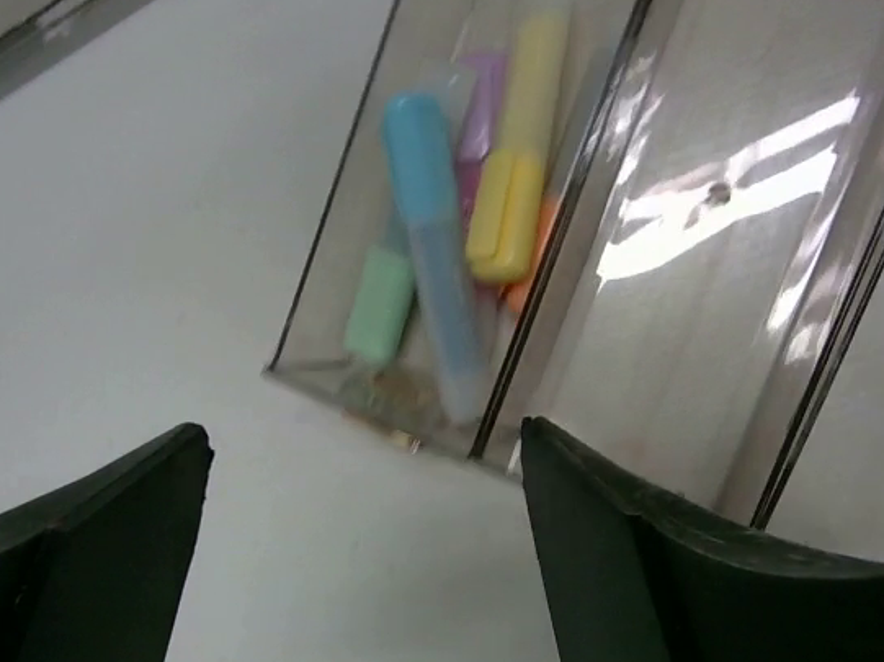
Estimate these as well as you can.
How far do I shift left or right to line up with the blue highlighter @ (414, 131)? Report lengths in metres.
Probably 0.015 m right.
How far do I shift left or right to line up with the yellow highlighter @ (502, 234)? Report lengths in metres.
Probably 0.046 m right.
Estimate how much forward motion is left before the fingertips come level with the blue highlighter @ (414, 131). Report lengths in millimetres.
Approximately 121 mm.
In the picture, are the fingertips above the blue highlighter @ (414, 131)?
No.
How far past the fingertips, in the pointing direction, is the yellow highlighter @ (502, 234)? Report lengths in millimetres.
95 mm more.
